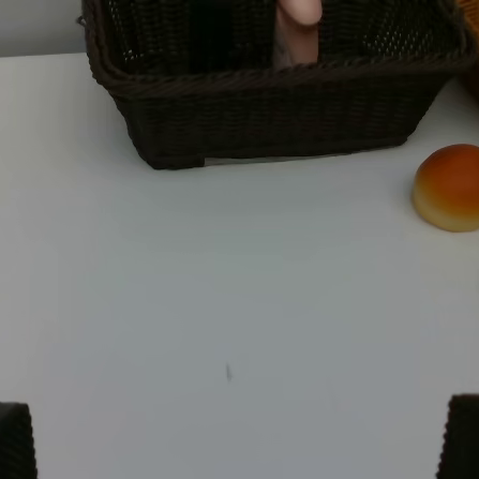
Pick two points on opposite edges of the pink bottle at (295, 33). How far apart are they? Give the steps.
Physical span ≈ 3.7 cm
Edge pixels: (276, 33), (318, 35)
Span in the image = √((318 − 276)² + (35 − 33)²) = 42 px
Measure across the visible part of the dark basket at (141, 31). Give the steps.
Physical span ≈ 26.1 cm
Edge pixels: (101, 84), (444, 84)
Span in the image = 444 − 101 = 343 px
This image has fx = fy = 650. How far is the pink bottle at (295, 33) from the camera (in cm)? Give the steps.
Depth = focal length × physical span / span in the image = 650 × 3.7 / 42 = 57.3 cm
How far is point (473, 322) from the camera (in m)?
0.457
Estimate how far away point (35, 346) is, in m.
0.434
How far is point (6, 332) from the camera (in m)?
0.441
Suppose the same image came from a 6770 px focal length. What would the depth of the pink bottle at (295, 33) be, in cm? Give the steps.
Depth = focal length × physical span / span in the image = 6770 × 3.7 / 42 = 596.4 cm
